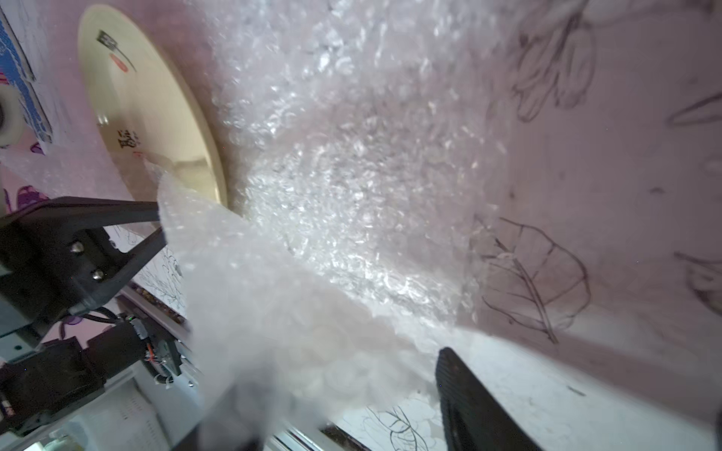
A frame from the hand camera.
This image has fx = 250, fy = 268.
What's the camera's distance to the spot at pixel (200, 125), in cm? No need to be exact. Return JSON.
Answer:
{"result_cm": 14}
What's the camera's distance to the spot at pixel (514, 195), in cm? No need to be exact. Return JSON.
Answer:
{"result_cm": 8}
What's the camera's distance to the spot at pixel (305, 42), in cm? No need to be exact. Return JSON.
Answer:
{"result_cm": 11}
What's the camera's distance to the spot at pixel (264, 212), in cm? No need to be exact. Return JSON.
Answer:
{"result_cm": 16}
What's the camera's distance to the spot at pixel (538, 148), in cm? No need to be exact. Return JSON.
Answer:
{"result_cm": 8}
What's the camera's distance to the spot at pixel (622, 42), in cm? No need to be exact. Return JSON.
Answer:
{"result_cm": 6}
